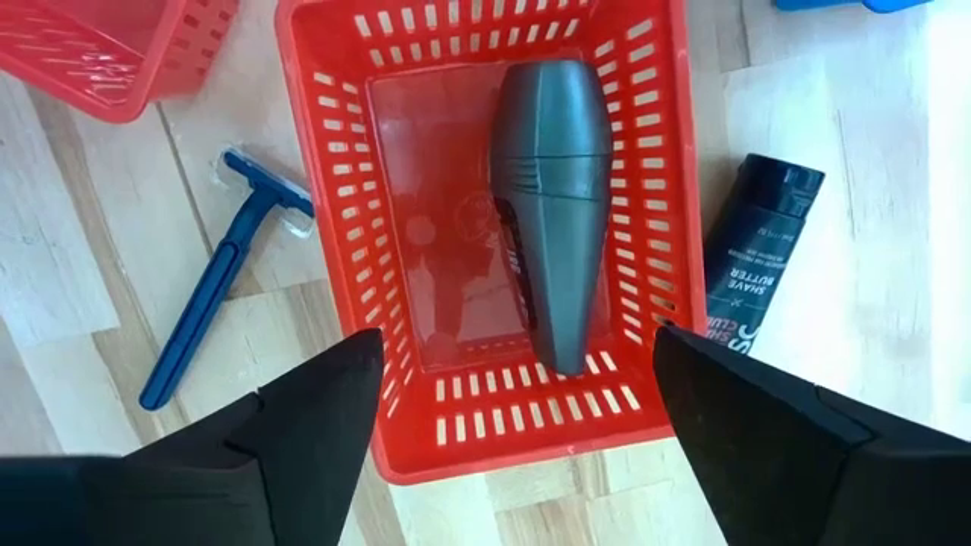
Question: If the grey oval bottle near [554, 181] is dragged toward the black tube, which side of the grey oval bottle near [554, 181] trails, left or right?
Answer: left

Question: If I slice the image with a vertical cut through the gripper, which piece, left or right, would contain the black tube?
Answer: right

